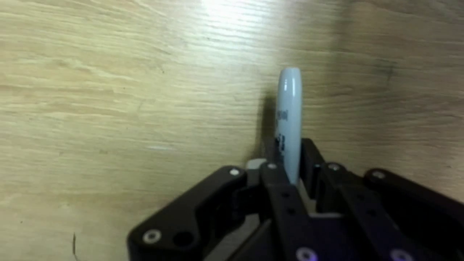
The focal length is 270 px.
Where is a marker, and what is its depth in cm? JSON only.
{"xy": [289, 92], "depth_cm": 15.5}
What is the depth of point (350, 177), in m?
0.120
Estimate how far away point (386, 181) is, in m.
0.114
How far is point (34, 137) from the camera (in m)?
0.200
